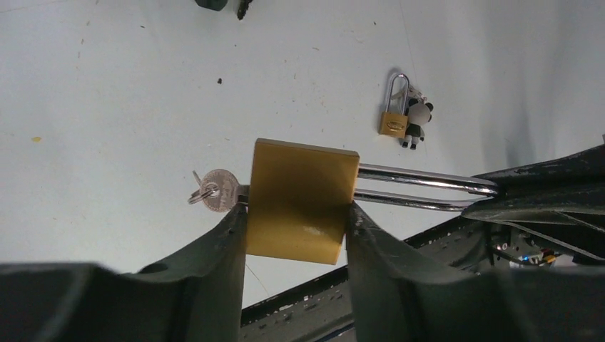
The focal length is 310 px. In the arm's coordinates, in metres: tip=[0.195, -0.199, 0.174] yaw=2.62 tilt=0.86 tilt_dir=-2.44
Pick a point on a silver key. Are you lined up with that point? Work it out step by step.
Silver key: at (217, 192)
Where the gripper would land, going straight down: (301, 210)
Error right in the picture ≈ -0.038 m
Error up in the picture ≈ 0.010 m
Picture right, in the arm's axes = (cos(yaw), sin(yaw)) = (cos(2.62), sin(2.62)) = (-0.867, 0.498)
Picture up, in the arm's axes = (-sin(yaw), cos(yaw)) = (-0.498, -0.867)
Move = error right * picture right + error up * picture up = -0.038 * (-0.867, 0.498) + 0.010 * (-0.498, -0.867) = (0.028, -0.028) m
Target = tip + move = (0.195, -0.199) + (0.028, -0.028) = (0.223, -0.227) m
Length of the move = sqrt(0.028^2 + (-0.028)^2) = 0.040 m
Lined up (within 0.02 m)? 0.040 >= 0.02, so no
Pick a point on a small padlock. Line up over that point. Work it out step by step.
Small padlock: at (394, 120)
Where the gripper would land, going straight down: (301, 210)
Error right in the picture ≈ 0.172 m
Error up in the picture ≈ 0.060 m
Picture right, in the arm's axes = (cos(yaw), sin(yaw)) = (cos(2.62), sin(2.62)) = (-0.867, 0.498)
Picture up, in the arm's axes = (-sin(yaw), cos(yaw)) = (-0.498, -0.867)
Move = error right * picture right + error up * picture up = 0.172 * (-0.867, 0.498) + 0.060 * (-0.498, -0.867) = (-0.179, 0.034) m
Target = tip + move = (0.195, -0.199) + (-0.179, 0.034) = (0.016, -0.165) m
Length of the move = sqrt((-0.179)^2 + 0.034^2) = 0.182 m
Lined up already (within 0.02 m)? 0.182 >= 0.02, so no
